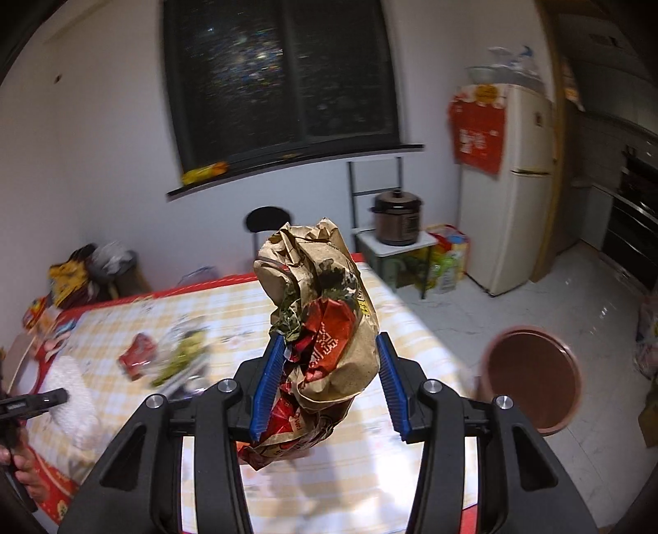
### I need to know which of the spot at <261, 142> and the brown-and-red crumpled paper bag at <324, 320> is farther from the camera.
The spot at <261, 142>.

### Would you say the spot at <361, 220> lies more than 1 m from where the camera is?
Yes.

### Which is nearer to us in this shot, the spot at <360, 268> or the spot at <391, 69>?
The spot at <360, 268>.

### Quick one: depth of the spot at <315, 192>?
Approx. 1.43 m.

